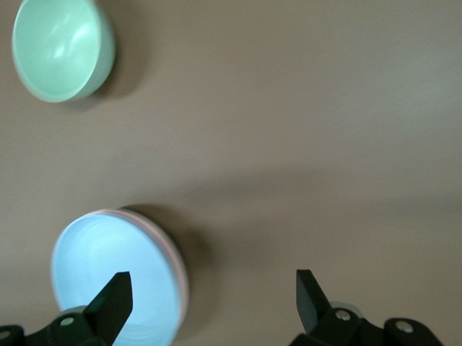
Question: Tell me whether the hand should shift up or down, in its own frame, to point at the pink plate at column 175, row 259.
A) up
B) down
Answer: B)

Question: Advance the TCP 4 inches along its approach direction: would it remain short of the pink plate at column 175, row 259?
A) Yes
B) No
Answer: A)

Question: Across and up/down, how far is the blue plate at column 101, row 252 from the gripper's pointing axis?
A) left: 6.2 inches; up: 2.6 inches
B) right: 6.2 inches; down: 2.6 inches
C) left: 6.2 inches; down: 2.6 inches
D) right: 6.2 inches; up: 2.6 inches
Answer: C)

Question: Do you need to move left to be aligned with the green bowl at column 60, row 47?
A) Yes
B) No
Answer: A)

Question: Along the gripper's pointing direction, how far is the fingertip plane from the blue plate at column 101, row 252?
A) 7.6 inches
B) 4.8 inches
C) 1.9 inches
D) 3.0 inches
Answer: A)

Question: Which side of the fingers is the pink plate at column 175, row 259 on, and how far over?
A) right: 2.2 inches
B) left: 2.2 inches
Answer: B)

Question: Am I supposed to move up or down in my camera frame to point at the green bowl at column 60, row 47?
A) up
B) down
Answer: A)

